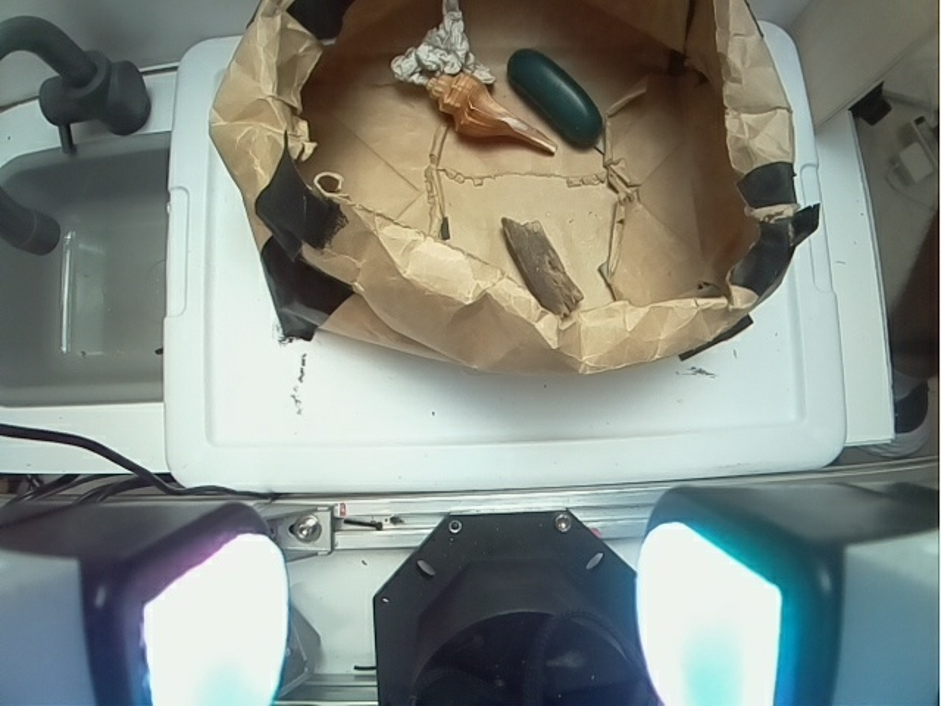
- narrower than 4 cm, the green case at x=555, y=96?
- Yes
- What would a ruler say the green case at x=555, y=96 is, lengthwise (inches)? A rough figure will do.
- Maybe 3 in.
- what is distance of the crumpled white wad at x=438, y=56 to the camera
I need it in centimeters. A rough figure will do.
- The depth is 28 cm.
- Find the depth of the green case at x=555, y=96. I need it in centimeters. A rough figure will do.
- 29 cm or so.
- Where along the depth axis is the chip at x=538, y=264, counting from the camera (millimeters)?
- 286 mm.
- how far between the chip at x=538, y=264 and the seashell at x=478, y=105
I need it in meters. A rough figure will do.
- About 0.10 m, straight-line.
